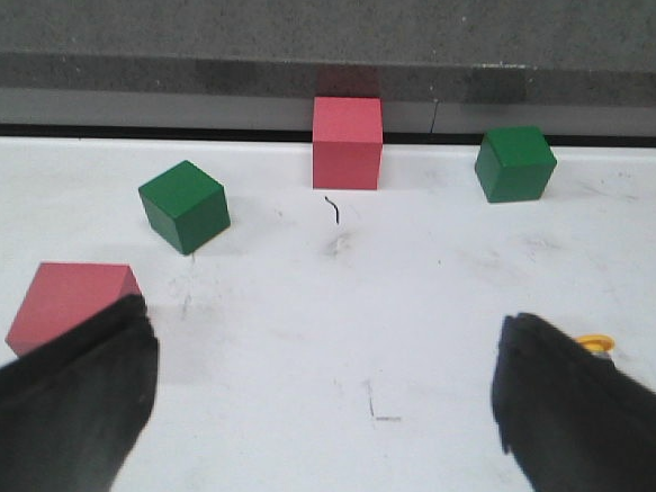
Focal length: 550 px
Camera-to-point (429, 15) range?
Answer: approximately 51.8 cm
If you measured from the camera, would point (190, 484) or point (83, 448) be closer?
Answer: point (83, 448)
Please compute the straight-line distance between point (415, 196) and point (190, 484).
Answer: approximately 29.3 cm
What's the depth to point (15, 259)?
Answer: approximately 44.9 cm
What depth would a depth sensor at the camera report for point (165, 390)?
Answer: approximately 38.3 cm
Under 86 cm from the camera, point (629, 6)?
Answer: yes
